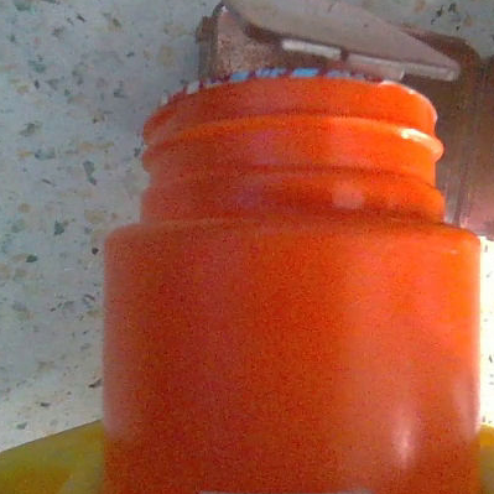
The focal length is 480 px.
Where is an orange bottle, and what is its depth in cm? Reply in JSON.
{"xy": [291, 346], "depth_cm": 4.6}
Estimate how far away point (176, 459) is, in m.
0.05
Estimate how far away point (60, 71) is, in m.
0.10
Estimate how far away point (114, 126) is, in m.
0.10
